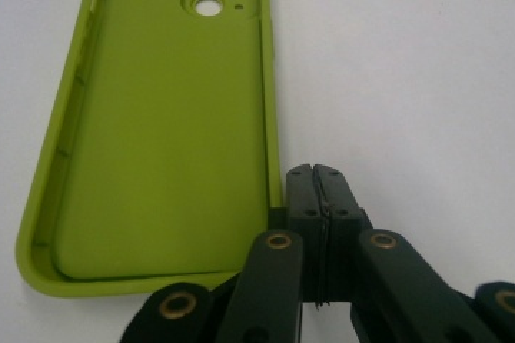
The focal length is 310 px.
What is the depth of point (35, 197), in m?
0.082
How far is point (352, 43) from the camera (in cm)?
14.9
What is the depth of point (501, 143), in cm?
13.4
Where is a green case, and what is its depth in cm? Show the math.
Pixel: (155, 192)
Edge pixels: (42, 148), (276, 148)
Span in the image = 276 - 42 = 234 px
Real span: about 6.7 cm
Distance = focal length * real span / span in the image = 310 * 6.7 / 234 = 8.9 cm
